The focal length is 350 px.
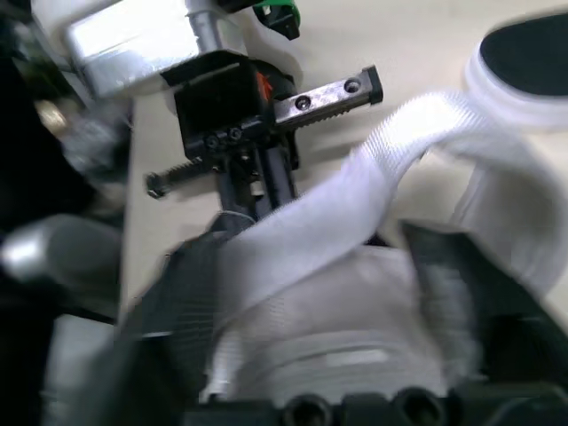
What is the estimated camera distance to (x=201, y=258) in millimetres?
88

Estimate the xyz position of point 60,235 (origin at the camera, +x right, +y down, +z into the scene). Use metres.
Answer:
(-0.210, 0.019, 0.320)

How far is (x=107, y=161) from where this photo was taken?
0.986 metres

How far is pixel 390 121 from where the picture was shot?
3.60 inches

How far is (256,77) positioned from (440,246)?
93 mm

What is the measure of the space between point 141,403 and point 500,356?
7.0 cm

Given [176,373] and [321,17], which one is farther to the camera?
[321,17]

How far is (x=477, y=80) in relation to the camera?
0.232 m

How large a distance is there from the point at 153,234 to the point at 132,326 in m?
0.147

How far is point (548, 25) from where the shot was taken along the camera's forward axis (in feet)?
0.757

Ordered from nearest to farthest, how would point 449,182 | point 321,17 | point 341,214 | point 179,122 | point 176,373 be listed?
point 176,373
point 341,214
point 179,122
point 449,182
point 321,17

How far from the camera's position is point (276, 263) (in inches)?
4.11

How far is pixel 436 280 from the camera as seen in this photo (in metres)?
0.080

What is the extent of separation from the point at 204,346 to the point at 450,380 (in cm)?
5.6

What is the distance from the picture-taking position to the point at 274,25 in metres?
0.161

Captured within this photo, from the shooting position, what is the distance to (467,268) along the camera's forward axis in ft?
0.237

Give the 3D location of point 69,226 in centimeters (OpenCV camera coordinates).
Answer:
(-20.9, 1.1, 33.1)

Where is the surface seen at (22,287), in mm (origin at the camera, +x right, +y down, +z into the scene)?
(-232, 64, 300)

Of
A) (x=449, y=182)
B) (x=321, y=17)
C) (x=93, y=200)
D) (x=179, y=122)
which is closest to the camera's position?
(x=179, y=122)

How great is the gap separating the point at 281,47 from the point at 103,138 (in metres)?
0.980

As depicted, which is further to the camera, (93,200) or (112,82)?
(93,200)
